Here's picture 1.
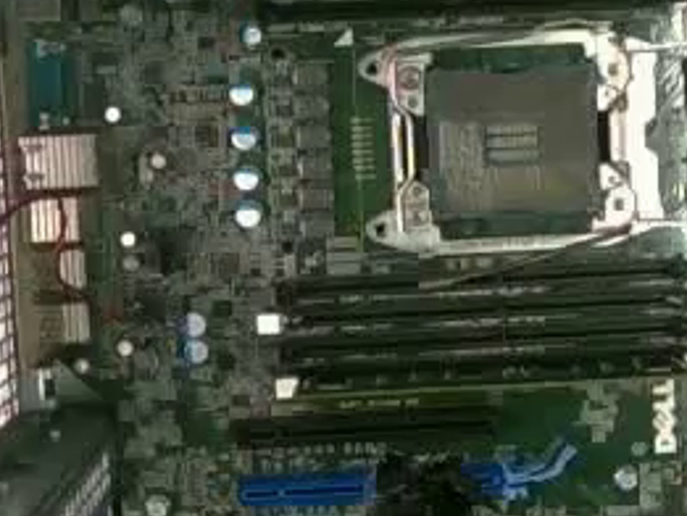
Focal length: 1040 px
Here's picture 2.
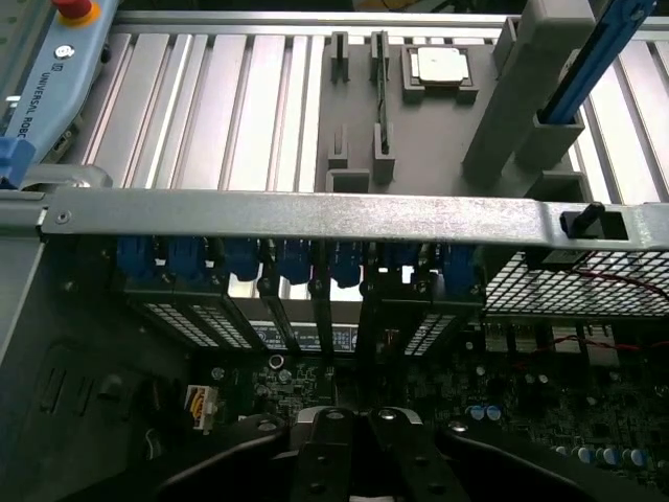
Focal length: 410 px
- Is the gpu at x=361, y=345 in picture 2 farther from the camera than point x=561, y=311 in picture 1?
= No.
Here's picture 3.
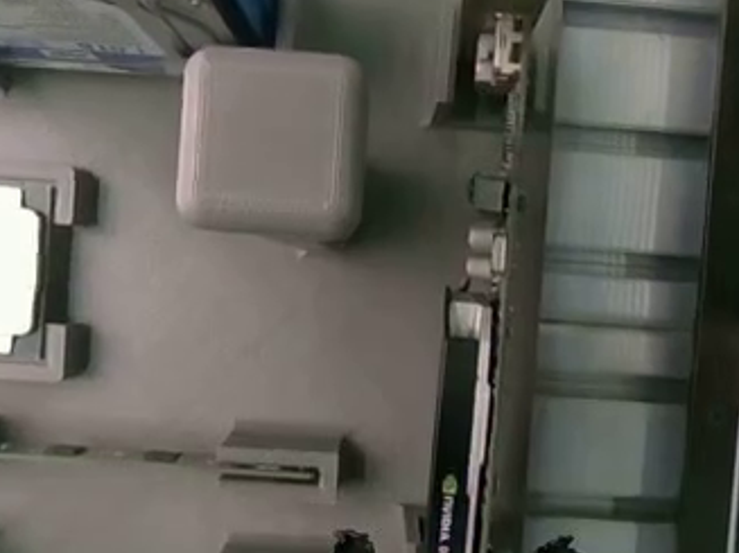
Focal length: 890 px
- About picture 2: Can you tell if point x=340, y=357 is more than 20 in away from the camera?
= No.
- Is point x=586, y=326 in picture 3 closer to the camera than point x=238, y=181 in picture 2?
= Yes.
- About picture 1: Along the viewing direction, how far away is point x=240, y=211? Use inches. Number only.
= 13.9
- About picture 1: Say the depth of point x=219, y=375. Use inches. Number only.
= 14.3
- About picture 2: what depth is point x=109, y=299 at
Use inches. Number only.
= 6.5
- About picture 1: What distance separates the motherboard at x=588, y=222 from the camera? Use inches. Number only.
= 14.0
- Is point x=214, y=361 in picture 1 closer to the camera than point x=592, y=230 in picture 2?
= No.
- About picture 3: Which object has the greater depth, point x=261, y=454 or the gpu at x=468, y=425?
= point x=261, y=454
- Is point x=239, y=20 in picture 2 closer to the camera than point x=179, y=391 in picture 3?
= No.
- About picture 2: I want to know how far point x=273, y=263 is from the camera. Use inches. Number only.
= 6.3
